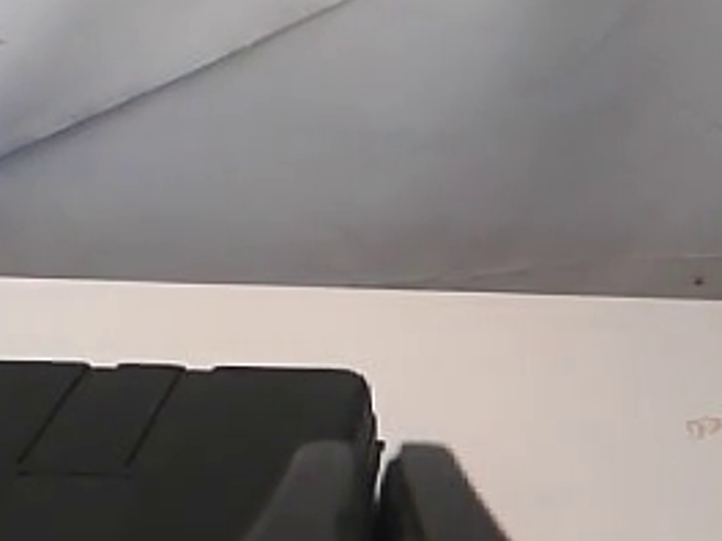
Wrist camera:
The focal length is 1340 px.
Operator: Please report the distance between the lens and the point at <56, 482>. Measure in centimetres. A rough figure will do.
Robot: 46
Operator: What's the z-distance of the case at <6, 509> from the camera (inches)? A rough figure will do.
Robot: 17
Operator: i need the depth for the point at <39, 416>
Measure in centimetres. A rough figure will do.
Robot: 50
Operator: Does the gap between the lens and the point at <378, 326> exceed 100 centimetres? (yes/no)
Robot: no
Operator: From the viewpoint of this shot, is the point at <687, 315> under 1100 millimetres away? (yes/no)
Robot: yes
